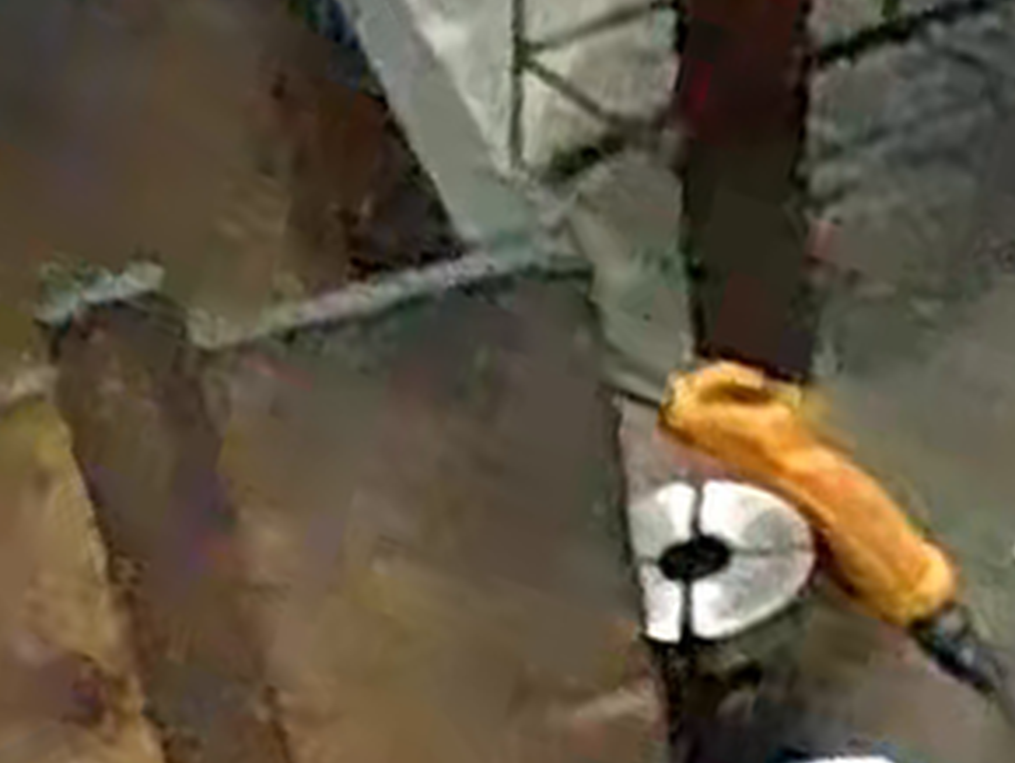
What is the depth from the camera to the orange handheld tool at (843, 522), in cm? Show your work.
Edges: (667, 380), (1002, 676)
Actual span across the line of sight ≈ 14.9 cm
Span in pixels = √((1002 − 667)² + (676 − 380)²) = 447 px
Focal length ≈ 2710 px
Depth = focal length × actual span ÷ span in pixels = 2710 × 14.9 ÷ 447 = 90.3 cm
